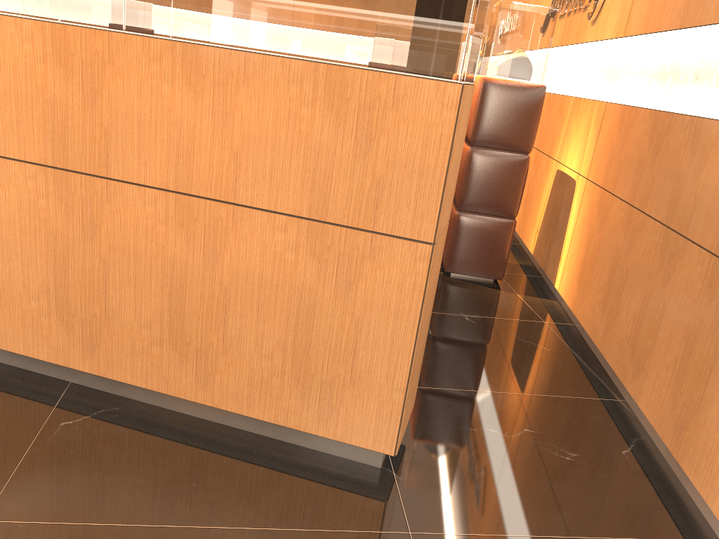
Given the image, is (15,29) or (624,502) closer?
(15,29)

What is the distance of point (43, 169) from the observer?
235cm

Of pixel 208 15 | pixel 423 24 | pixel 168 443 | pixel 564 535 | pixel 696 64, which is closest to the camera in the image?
pixel 423 24

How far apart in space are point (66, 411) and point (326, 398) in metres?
1.05

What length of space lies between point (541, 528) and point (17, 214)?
90.5 inches

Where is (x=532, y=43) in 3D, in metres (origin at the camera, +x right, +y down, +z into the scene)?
(1.20, -1.56, 4.30)

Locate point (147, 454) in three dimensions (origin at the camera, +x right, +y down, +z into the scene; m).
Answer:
(-0.78, 0.68, 2.29)

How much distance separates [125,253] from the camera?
236cm

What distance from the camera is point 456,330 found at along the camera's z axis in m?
3.82

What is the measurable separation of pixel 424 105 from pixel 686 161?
1609mm

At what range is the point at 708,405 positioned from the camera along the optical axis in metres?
2.40

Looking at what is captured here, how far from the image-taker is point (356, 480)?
232 cm

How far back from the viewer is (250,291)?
2.28m

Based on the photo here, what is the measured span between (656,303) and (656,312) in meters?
0.05

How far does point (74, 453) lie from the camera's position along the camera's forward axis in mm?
2243

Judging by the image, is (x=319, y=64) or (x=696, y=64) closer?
(x=319, y=64)

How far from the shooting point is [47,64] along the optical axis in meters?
2.23

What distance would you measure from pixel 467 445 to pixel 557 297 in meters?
2.36

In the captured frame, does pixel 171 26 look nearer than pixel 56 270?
Yes

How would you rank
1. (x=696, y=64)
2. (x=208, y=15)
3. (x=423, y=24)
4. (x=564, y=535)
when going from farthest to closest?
(x=696, y=64) → (x=564, y=535) → (x=208, y=15) → (x=423, y=24)

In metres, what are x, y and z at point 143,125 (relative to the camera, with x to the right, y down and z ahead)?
(-0.76, -0.51, 2.20)

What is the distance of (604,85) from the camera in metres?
4.22

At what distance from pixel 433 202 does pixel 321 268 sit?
0.46 metres
